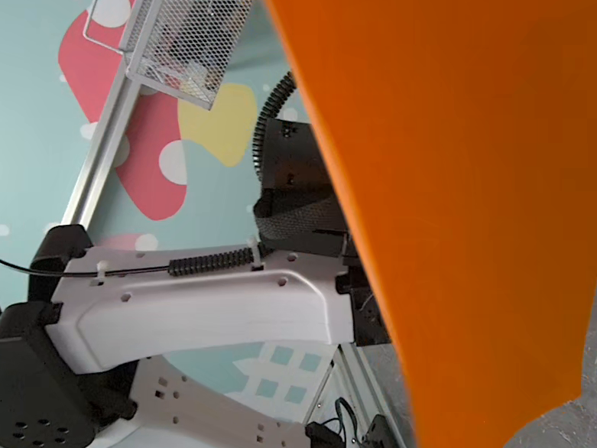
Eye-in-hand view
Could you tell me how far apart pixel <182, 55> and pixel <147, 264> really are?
about 29.6 centimetres
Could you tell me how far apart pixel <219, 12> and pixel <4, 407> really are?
about 38.4 centimetres
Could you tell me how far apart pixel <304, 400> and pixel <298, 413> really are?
about 2.4 centimetres
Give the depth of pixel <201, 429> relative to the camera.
about 45.4 centimetres
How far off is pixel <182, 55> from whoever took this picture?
about 58.9 centimetres
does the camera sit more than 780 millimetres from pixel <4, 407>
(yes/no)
no
